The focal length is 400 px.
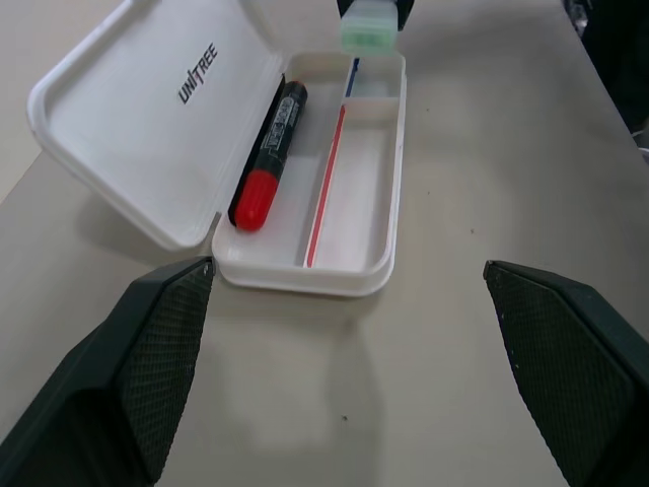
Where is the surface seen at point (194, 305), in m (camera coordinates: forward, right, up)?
(0.088, -0.028, -0.013)

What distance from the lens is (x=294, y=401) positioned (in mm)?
160

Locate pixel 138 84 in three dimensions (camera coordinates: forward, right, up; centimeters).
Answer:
(18.3, -8.5, 7.4)

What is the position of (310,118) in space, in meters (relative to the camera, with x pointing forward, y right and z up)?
(0.270, -0.009, 0.086)

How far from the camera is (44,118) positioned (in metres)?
0.144

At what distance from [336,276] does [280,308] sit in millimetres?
31

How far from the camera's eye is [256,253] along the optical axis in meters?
0.208

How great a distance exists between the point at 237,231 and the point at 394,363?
0.354 feet

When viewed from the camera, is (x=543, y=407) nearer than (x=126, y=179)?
Yes

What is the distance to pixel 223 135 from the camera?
0.768 feet

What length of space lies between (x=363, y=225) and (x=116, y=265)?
136 mm

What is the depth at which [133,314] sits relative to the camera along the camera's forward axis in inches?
2.65

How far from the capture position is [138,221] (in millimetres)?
178

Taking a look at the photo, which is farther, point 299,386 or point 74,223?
point 74,223

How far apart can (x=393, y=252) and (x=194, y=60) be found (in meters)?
0.149

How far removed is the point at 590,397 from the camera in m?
0.064

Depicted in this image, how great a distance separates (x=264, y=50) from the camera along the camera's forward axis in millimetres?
279

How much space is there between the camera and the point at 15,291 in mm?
218

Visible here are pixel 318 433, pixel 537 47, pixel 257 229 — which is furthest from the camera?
pixel 537 47

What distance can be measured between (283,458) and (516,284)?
10.8cm

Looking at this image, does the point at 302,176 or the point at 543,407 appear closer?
the point at 543,407

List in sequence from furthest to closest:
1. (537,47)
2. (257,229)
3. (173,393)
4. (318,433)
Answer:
(537,47) → (257,229) → (318,433) → (173,393)

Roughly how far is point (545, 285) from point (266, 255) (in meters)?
0.147
